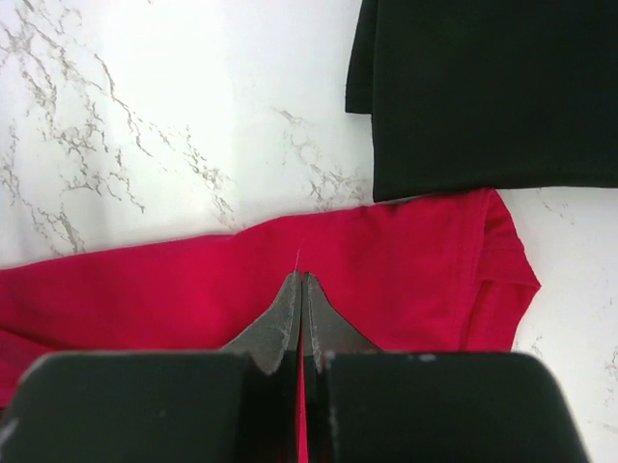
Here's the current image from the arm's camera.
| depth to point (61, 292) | 226 millimeters |
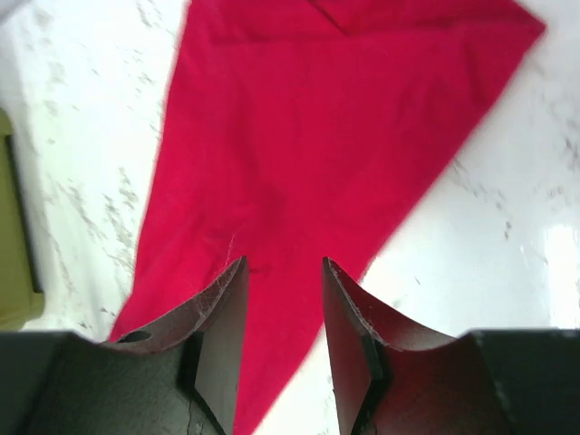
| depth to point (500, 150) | 199 millimeters |
